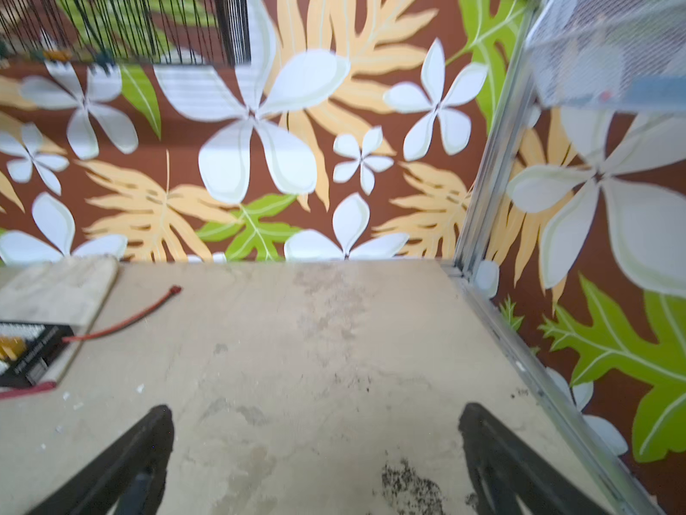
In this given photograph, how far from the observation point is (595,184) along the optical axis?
347 millimetres

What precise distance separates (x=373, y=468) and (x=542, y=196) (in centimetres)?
38.2

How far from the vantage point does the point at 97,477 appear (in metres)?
0.063

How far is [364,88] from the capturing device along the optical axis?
41.7cm

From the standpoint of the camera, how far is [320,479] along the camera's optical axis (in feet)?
0.783

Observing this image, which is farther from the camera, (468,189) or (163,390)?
(468,189)

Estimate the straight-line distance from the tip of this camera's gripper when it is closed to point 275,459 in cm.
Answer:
19.5

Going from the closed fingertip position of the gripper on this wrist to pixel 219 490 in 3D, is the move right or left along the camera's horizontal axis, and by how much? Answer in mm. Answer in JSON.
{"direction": "left", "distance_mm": 88}

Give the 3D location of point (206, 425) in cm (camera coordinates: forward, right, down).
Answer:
(26.2, -12.9, 14.7)

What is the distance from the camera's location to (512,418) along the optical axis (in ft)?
0.988

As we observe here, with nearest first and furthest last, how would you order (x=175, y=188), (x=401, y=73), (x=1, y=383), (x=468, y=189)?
(x=1, y=383) → (x=401, y=73) → (x=175, y=188) → (x=468, y=189)

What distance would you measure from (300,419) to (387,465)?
0.276 ft

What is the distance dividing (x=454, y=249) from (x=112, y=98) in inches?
23.58

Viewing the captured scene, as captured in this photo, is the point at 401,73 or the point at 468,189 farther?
the point at 468,189

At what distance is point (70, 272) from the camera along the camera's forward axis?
1.316 ft

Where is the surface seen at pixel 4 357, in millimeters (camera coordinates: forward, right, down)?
(269, -353, 97)

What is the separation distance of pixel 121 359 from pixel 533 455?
0.384m

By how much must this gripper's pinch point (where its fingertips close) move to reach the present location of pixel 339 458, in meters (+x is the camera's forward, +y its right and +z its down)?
(0.159, 0.006, 0.112)

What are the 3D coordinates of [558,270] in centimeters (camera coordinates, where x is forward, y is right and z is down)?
(39.6, 26.9, 1.5)

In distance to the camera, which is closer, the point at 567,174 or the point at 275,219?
the point at 567,174

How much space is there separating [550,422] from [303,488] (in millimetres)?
243

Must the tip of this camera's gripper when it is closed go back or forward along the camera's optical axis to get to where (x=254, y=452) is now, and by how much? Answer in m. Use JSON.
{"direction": "forward", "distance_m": 0.154}

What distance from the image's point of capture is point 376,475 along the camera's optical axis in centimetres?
24.6

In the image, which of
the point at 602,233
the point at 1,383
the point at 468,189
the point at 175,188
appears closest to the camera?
the point at 1,383

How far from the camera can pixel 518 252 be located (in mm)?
464

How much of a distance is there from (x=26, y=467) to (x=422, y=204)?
559mm

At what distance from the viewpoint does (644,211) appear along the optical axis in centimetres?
30.1
